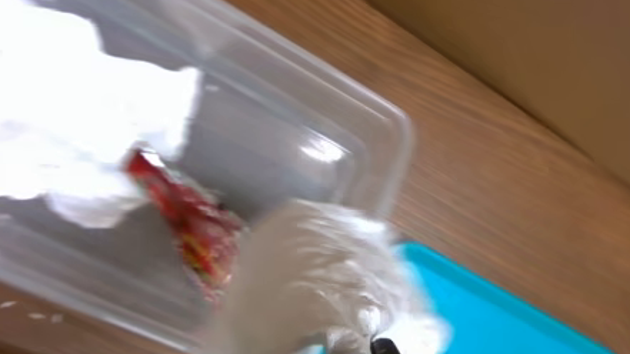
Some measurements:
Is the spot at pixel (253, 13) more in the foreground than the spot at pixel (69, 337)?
No.
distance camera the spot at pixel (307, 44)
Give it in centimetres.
Approx. 40.6 centimeters.
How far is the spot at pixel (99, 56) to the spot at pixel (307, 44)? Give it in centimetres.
Approx. 15.9 centimeters.
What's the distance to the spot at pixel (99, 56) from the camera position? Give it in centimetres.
Approx. 35.2 centimeters.
